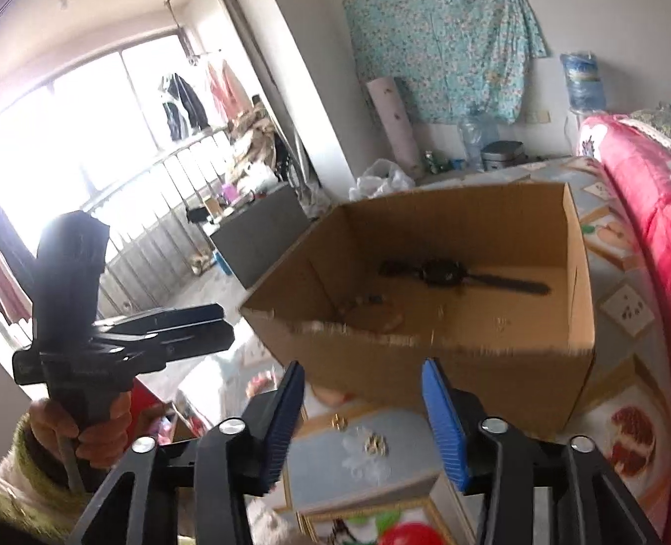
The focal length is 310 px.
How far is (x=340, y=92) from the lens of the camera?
7.044 feet

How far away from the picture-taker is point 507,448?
5.7cm

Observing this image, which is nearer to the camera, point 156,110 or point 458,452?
point 458,452

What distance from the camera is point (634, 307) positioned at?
0.212 meters

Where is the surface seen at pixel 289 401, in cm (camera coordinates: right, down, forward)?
(-1.5, 4.1, 9.2)

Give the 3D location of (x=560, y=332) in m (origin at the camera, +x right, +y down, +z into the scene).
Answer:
(0.222, 0.054, 0.244)

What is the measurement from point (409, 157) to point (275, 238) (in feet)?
4.067

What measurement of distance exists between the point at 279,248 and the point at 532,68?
219.1 centimetres

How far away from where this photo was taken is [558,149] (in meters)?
1.716

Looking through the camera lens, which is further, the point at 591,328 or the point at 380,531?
the point at 380,531

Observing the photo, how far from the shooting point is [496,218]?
0.325 meters

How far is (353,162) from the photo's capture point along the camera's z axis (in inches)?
89.32

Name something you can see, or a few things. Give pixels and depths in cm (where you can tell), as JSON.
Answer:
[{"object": "grey cabinet", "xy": [258, 231], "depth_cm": 186.5}, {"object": "watch", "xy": [442, 273], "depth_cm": 37.8}, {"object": "box", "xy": [457, 380]}]

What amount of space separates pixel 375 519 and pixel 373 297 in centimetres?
28.1

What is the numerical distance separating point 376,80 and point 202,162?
163.3 cm

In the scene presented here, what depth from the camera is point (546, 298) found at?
28.3cm

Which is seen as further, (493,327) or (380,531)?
(493,327)

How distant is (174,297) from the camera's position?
2472 millimetres
